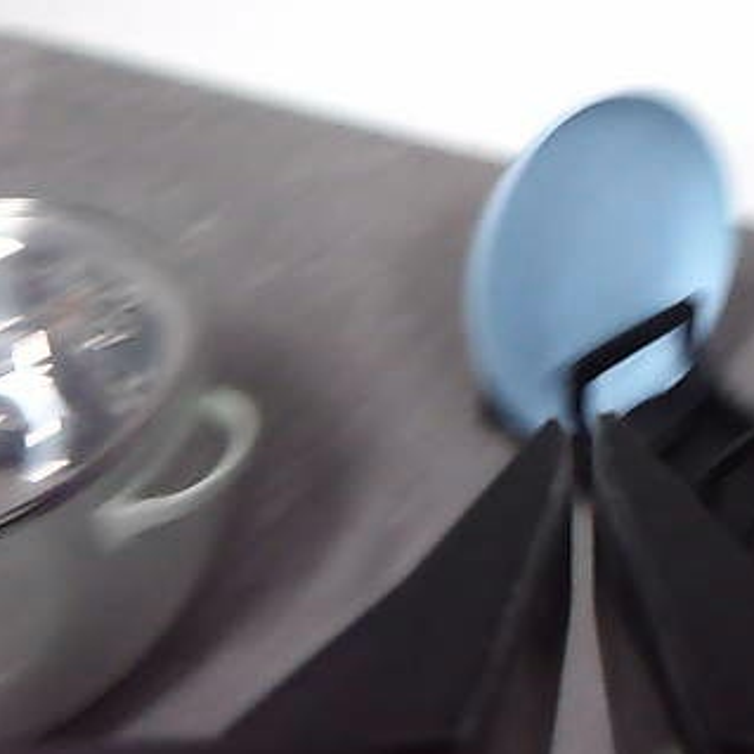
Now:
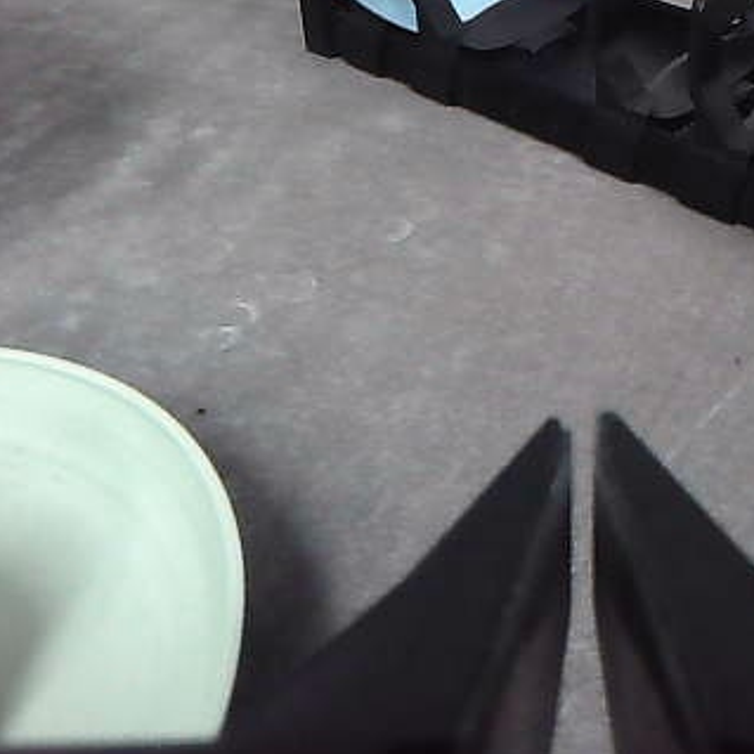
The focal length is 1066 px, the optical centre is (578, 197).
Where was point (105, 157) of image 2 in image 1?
[336, 533]
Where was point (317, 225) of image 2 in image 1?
hidden
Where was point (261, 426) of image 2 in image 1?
out of view
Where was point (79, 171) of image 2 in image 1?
[318, 547]
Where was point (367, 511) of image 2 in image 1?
out of view
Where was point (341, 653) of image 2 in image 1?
on the gripper
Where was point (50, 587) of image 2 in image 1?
out of view
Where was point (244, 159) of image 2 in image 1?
hidden
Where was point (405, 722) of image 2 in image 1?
on the gripper
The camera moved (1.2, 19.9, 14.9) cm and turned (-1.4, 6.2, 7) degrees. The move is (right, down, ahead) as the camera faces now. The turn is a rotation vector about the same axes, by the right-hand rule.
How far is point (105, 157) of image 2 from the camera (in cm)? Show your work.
In image 1: (336, 533)
Lens distortion: small
Without the rotation = (336, 533) rotated by (1.4, -6.2, -7) degrees = (257, 548)
Disparity in y = 548 - 157 = 391 px
Pixels from centre = 548 - 197 = 351 px
Depth = (focal length * move down - pixels from centre * move ahead) / disparity = (1066 * 19.9 - 351 * 14.9) / 391 = (21213.4 - 5229.9) / 391 = 15983.5 / 391 = 40.9 cm
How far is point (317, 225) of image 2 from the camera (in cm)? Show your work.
In image 1: hidden, so can't triangulate
Estimated depth: about 37.4 cm
